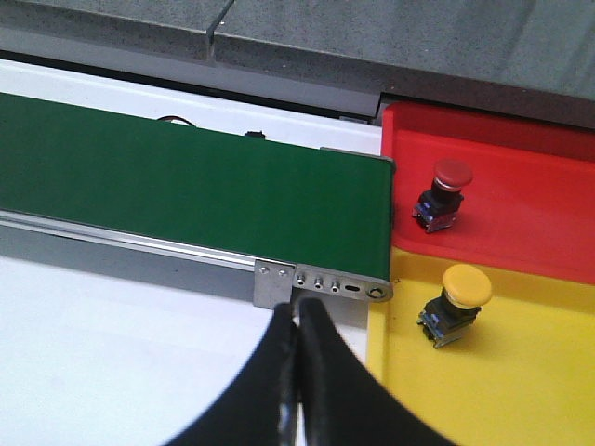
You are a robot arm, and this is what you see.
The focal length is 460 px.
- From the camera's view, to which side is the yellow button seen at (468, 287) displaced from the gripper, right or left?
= right
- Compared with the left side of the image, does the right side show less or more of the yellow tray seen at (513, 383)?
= more
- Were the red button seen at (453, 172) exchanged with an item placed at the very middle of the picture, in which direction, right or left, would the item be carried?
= right
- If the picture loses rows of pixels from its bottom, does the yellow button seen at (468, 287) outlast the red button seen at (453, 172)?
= no
